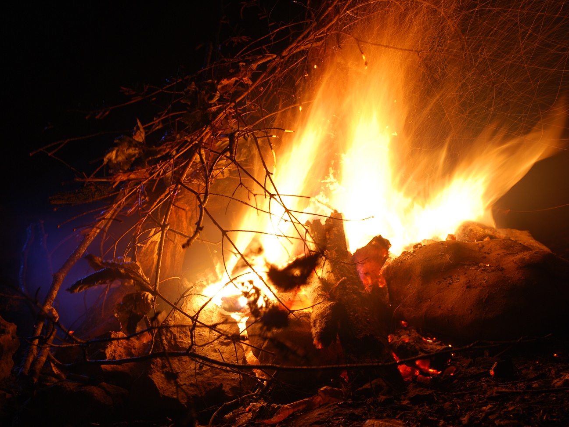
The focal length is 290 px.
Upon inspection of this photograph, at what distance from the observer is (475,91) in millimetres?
4711

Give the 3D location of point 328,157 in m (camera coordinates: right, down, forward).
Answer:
(0.87, -1.12, 5.70)

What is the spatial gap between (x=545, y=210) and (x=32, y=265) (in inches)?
395

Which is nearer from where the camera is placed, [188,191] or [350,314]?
[350,314]

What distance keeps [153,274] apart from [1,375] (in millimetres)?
1861

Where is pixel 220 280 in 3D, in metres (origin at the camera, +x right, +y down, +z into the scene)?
(-0.96, 1.00, 4.35)

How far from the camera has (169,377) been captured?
107 inches

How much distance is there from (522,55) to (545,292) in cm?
369

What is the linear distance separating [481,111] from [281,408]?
18.9 ft

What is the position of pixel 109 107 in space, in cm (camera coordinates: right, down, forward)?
(-139, -84, 231)

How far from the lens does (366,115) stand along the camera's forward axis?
5.51 m

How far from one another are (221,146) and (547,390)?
3971 millimetres

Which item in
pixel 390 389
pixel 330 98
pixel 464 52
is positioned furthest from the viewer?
pixel 330 98

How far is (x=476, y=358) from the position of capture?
8.10 feet

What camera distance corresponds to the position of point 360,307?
2956mm

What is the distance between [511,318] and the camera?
8.31 ft

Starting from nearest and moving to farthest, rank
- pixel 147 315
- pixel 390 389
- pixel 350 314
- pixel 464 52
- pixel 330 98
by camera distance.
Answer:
pixel 390 389 → pixel 350 314 → pixel 147 315 → pixel 464 52 → pixel 330 98

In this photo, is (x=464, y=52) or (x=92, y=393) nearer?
(x=92, y=393)

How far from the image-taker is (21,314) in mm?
4286

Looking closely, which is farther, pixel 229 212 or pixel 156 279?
pixel 229 212

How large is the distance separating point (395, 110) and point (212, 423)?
217 inches

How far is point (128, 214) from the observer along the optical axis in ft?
9.99

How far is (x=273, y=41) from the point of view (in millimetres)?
5148
